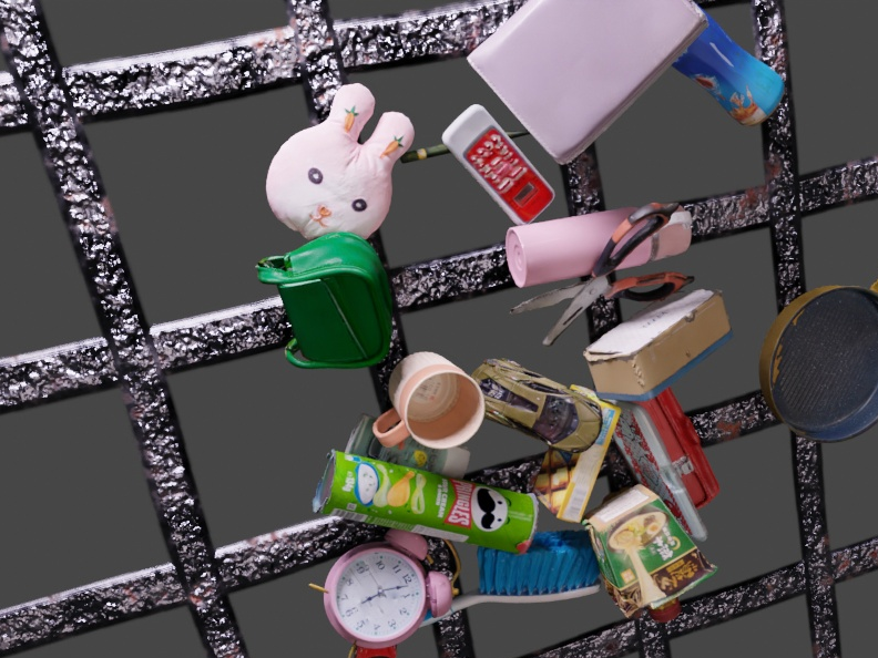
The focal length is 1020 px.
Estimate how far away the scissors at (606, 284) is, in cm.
109.5
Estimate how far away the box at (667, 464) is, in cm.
118.8
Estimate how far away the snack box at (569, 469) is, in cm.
115.5
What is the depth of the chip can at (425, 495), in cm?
110.2
